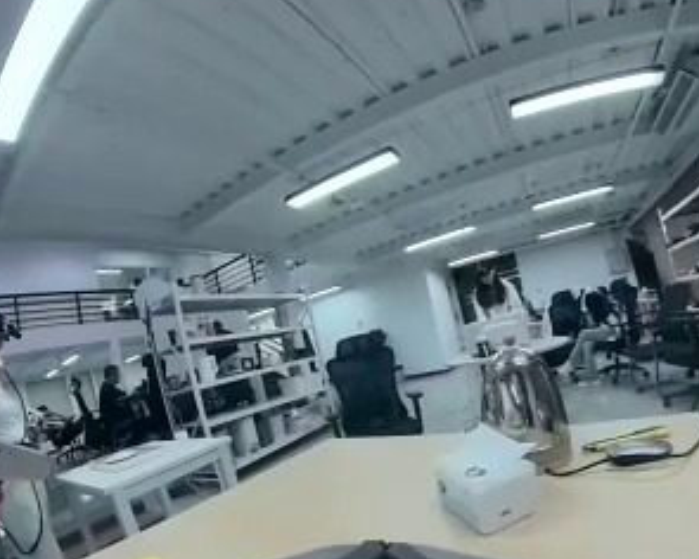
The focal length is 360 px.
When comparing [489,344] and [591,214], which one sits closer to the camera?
[489,344]

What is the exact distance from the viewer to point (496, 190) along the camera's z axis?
496.2 centimetres

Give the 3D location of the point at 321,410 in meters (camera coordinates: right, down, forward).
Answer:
(-0.387, 1.651, 4.354)

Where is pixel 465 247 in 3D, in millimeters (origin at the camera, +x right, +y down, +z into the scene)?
(1761, -530, 5417)

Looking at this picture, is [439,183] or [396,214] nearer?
[439,183]

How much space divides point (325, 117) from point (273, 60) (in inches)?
30.37

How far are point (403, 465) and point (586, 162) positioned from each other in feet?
16.970

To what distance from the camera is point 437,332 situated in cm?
510.4

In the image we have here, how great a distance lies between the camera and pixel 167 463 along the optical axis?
1203mm

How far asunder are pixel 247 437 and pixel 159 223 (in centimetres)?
246.8

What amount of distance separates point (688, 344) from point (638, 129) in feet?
8.327

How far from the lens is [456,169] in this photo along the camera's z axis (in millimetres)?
4345

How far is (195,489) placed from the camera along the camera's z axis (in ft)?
9.994

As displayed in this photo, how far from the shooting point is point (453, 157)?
4.018 meters

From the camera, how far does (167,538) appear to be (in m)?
0.545

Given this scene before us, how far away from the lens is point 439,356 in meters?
5.052

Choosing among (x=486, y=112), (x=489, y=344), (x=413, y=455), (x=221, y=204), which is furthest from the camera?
(x=221, y=204)

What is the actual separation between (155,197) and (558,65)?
12.254 feet

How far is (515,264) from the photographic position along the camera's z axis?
209.87 inches

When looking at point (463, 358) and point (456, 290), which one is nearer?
point (463, 358)

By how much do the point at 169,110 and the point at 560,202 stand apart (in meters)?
4.888

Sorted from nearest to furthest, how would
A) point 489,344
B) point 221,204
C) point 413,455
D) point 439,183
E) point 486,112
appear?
point 413,455
point 489,344
point 486,112
point 221,204
point 439,183

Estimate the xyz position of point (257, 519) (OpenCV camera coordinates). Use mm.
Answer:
(-185, 437, 567)
